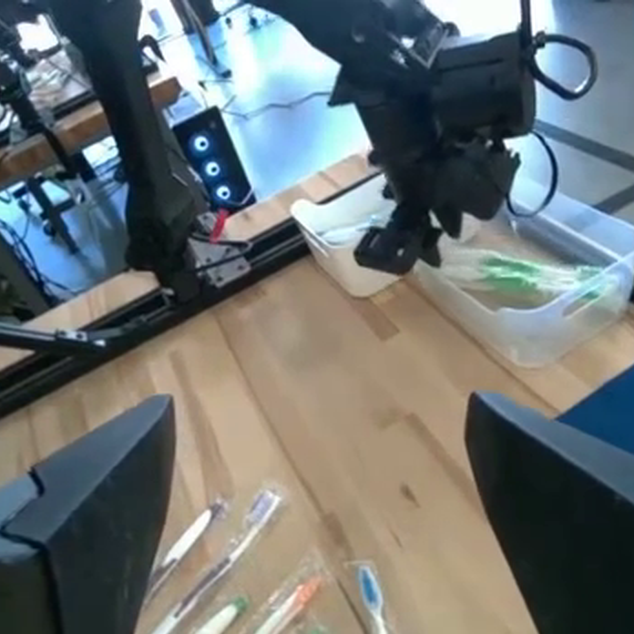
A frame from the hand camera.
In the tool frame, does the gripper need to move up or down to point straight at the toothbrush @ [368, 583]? Down
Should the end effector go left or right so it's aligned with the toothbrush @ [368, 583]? Right
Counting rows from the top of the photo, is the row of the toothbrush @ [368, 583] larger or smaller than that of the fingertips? Larger
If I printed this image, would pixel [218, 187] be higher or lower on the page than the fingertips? Higher
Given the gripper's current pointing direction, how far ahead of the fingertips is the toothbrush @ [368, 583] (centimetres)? Approximately 25.1 cm
